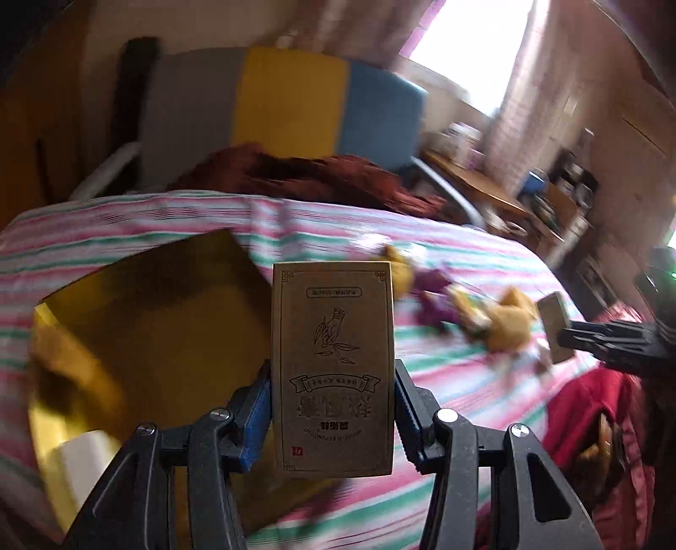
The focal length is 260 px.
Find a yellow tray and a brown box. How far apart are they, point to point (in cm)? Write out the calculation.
Yellow tray: pixel (140, 322), depth: about 22.9 cm
Brown box: pixel (333, 368), depth: about 10.5 cm
Offset in the image plane: about 21.3 cm
Depth offset = 22.9 - 10.5 = 12.4 cm
Straight-line distance = sqrt(offset in the image plane^2 + depth offset^2) = sqrt(21.3^2 + 12.4^2) = 24.6 cm
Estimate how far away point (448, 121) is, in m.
1.16
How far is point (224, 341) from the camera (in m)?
0.25
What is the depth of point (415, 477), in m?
0.19
